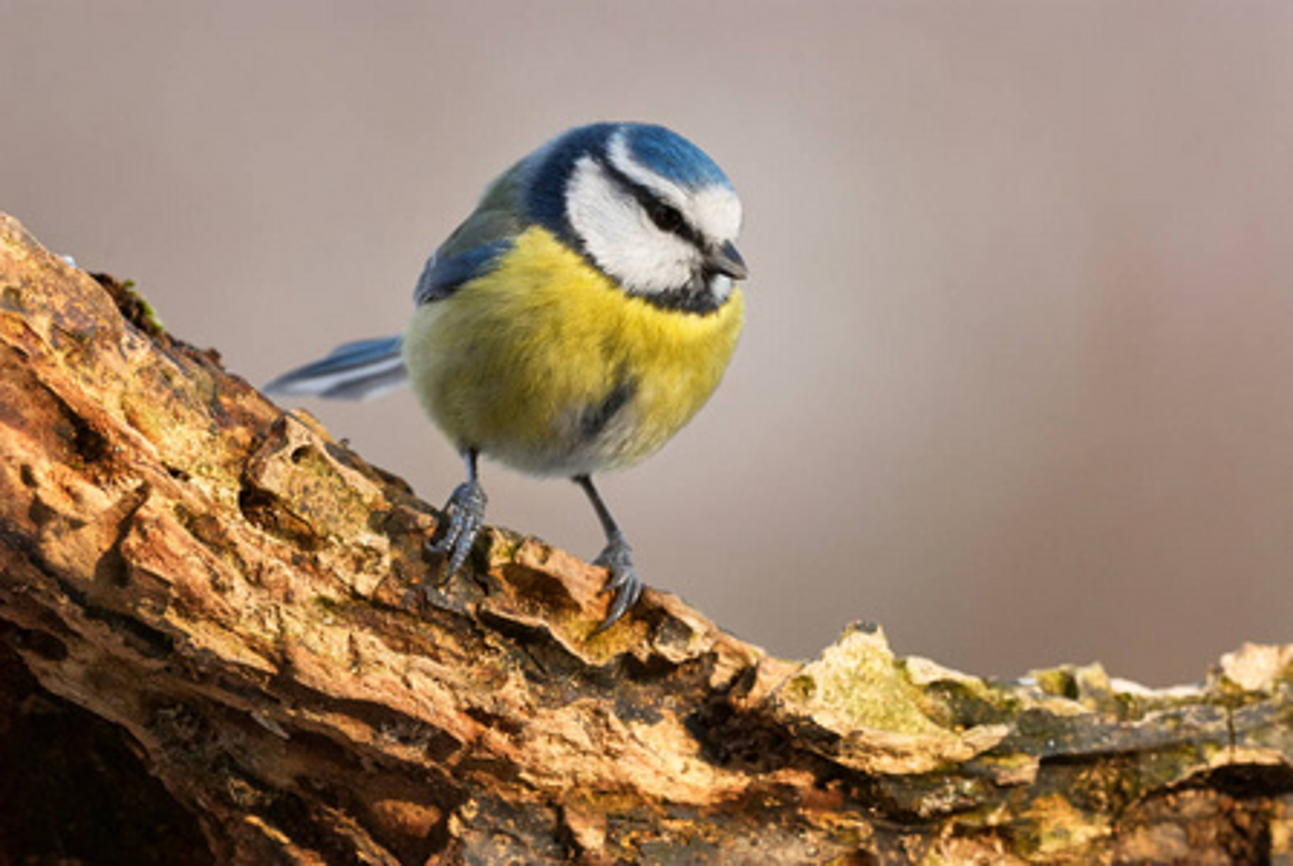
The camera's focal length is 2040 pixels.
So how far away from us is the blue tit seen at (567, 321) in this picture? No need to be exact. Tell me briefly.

32 cm.

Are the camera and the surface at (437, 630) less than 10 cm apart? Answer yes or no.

No.

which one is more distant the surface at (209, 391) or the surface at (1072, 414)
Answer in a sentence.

That would be the surface at (1072, 414).

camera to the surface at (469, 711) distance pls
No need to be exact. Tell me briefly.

Close to 27 cm.

